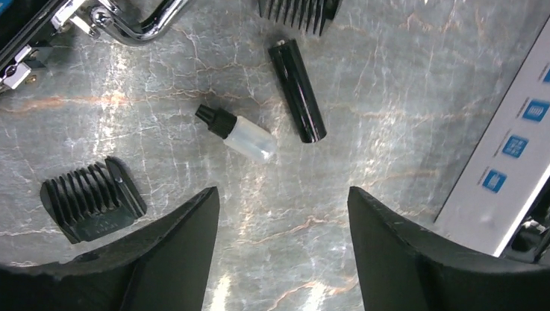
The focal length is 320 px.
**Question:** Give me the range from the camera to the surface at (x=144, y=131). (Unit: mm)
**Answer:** About 203 mm

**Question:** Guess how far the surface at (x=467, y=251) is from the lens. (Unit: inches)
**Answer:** About 3.1 in

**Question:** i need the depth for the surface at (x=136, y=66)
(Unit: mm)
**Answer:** About 189 mm

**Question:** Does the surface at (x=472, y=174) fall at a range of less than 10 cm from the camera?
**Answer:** No

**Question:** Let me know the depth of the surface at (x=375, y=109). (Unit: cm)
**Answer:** About 23.4 cm

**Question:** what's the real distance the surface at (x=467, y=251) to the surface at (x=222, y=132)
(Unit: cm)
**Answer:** About 14.8 cm

